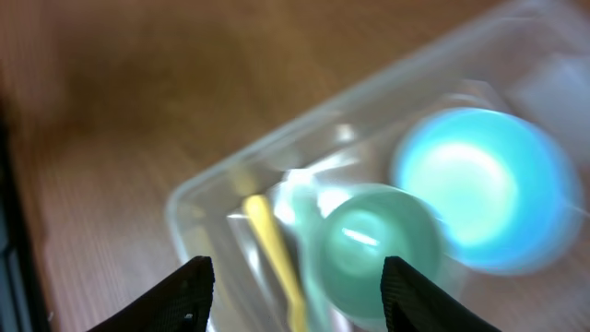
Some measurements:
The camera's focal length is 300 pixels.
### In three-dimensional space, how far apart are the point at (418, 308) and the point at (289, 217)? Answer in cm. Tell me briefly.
Close to 23.3 cm.

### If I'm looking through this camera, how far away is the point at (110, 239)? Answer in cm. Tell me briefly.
31.4 cm.

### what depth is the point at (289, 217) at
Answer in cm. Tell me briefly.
Estimated at 29.7 cm.

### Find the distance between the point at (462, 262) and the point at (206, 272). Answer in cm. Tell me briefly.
Approximately 19.3 cm.

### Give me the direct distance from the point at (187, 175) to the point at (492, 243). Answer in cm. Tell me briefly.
Best guess: 29.1 cm.

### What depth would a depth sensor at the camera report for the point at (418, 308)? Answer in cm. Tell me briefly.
Somewhere near 6.7 cm.

